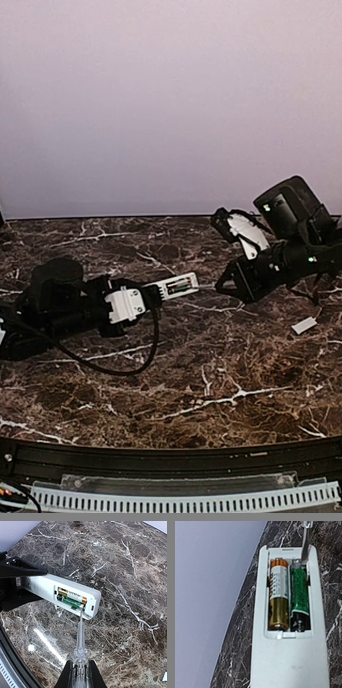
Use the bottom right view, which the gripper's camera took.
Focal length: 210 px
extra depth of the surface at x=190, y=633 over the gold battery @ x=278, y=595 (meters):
0.456
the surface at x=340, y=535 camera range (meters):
0.354
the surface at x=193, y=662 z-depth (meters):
0.556
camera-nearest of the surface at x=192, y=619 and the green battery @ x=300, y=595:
green battery @ x=300, y=595
